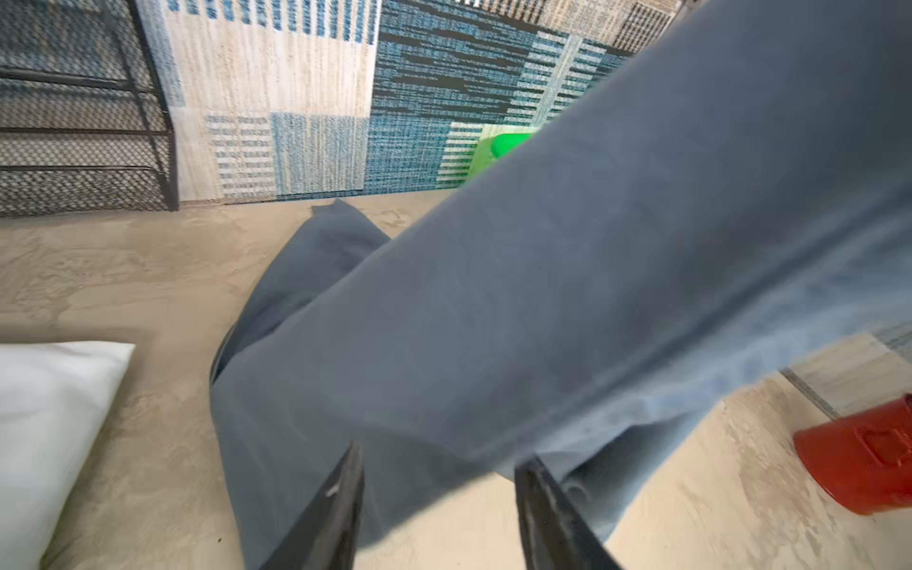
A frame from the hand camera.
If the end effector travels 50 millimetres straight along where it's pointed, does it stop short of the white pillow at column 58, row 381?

yes

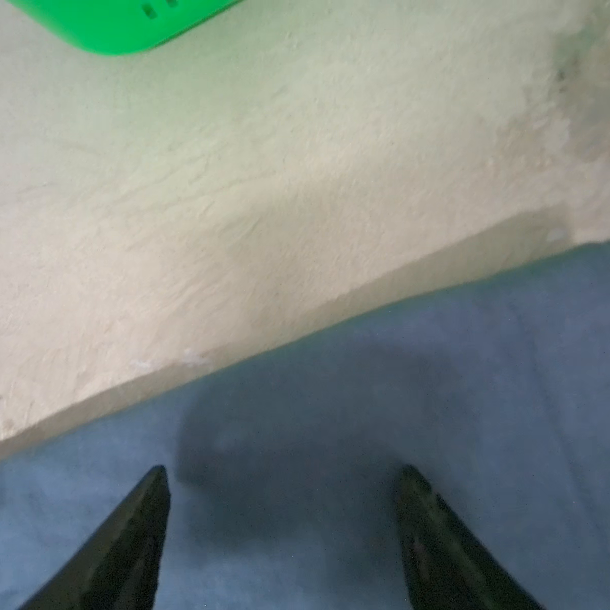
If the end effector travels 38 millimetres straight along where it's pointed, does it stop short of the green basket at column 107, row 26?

yes

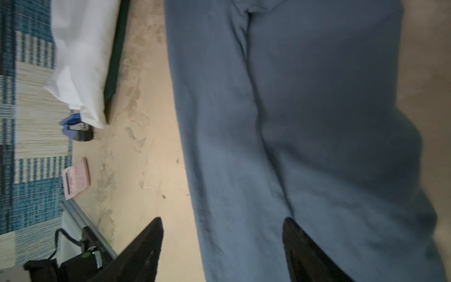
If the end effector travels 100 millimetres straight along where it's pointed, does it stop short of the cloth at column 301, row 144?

no

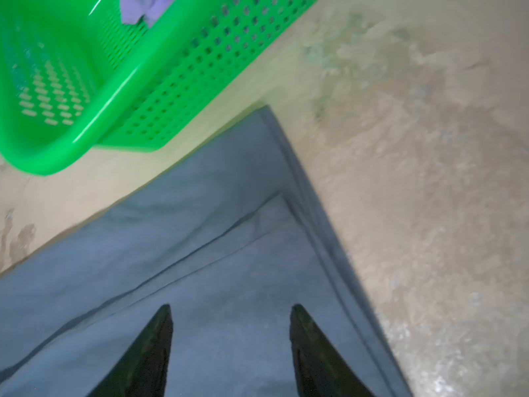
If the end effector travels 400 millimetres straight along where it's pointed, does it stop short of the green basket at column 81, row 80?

no

